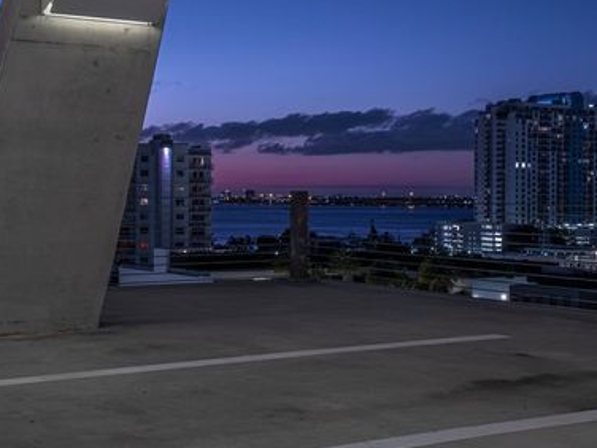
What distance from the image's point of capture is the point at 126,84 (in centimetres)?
805

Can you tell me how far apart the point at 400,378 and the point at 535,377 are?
33.6 inches

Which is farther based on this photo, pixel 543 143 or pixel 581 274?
pixel 543 143

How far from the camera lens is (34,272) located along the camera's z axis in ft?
26.2

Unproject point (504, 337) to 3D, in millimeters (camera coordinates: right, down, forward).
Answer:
(1657, 913, 8020)

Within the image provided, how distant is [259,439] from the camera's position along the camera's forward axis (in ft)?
14.7

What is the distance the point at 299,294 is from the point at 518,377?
549 centimetres

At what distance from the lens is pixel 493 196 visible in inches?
2399

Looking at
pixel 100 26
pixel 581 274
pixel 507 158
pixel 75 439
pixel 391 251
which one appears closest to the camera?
pixel 75 439

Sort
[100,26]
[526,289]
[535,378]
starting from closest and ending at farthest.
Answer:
[535,378] → [100,26] → [526,289]

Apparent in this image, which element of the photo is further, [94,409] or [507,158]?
[507,158]

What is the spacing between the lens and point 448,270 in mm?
12109

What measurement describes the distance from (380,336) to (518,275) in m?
2.70

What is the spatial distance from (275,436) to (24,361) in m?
2.79

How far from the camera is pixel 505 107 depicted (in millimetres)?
65109

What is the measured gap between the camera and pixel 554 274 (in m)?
9.96

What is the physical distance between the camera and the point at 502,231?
1044 cm

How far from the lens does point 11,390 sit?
223 inches

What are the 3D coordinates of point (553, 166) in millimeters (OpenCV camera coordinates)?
(16512, -3779, 64106)

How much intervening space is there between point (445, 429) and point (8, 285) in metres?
4.40

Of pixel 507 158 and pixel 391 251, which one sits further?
pixel 507 158

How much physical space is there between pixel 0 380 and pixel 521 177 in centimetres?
5858

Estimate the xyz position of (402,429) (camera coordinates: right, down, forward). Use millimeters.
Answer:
(492, 973, 4717)
